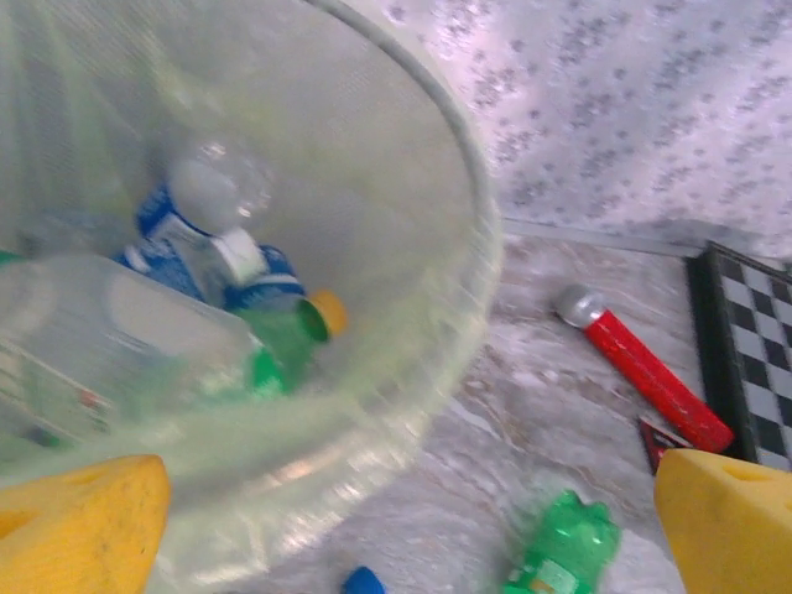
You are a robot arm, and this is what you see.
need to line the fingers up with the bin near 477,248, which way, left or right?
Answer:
Right.
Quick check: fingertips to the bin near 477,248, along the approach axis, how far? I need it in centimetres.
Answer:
10.9 centimetres.
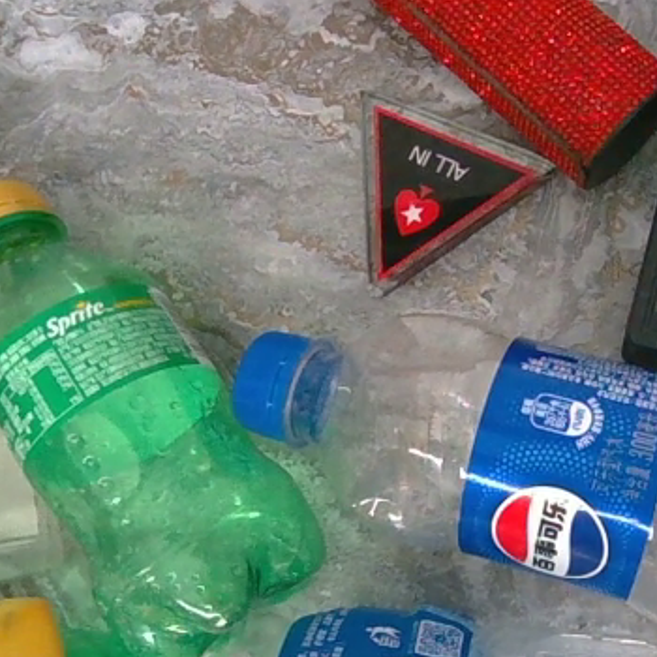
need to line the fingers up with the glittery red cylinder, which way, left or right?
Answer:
Right.
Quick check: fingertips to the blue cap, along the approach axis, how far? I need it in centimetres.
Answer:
10.4 centimetres.
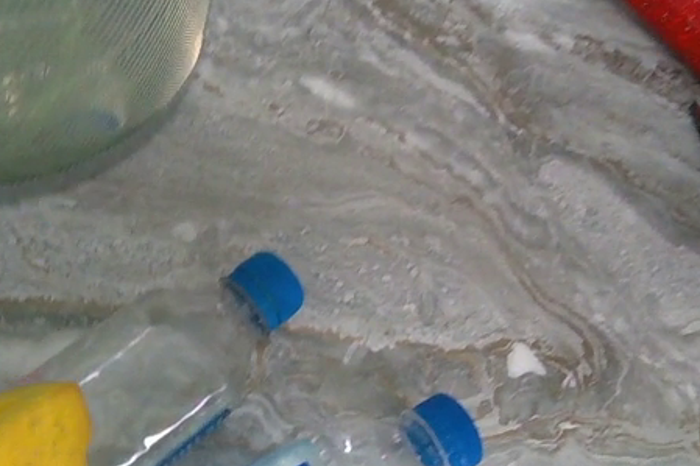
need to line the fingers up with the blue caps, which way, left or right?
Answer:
Left.
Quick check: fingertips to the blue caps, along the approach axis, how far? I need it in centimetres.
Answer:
13.2 centimetres.
